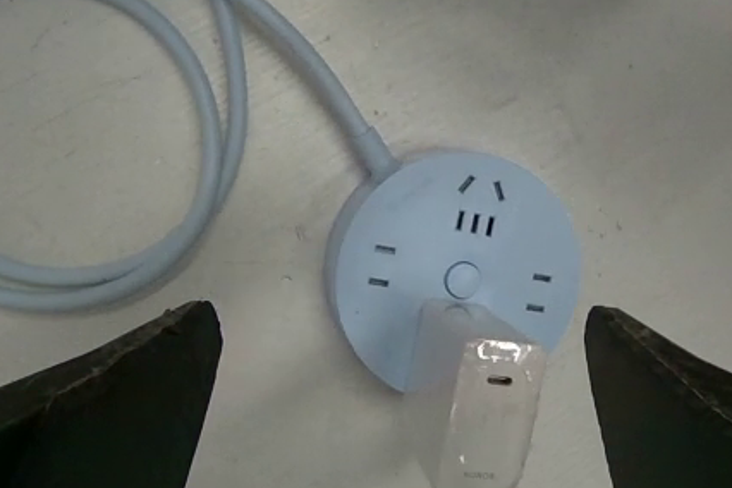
Input: The gripper must shift which way to line up with the round light-blue socket at <456, 237>, left or right?
Output: Right
Input: How far is the white charger plug at <478, 406> from my fingertips?
Output: 7cm
Input: How far forward must the end effector still travel before its fingertips draw even with the round light-blue socket at <456, 237>?
Output: 9cm
